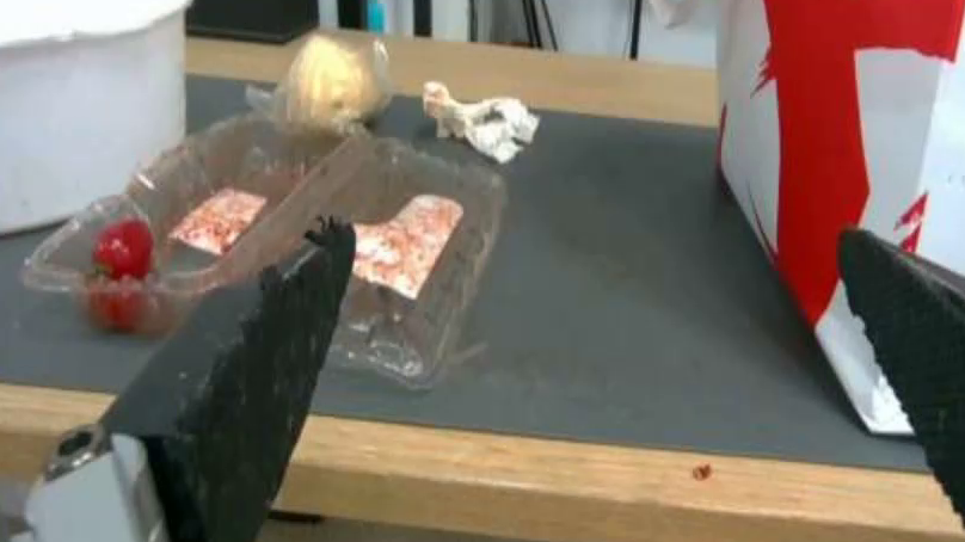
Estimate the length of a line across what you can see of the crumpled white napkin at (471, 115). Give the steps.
Actual size ≈ 10.1 cm
Opposite edges: (422, 93), (530, 141)
Apparent size = √((530 - 422)² + (141 - 93)²) = 118 px
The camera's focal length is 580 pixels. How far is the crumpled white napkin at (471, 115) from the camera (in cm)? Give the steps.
Distance = focal length · actual size / apparent size = 580 · 10.1 / 118 = 49.6 cm
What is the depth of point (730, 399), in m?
0.295
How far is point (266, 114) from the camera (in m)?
0.502
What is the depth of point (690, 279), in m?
0.376
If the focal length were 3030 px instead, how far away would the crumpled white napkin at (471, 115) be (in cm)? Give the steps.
Distance = focal length · actual size / apparent size = 3030 · 10.1 / 118 = 259.3 cm
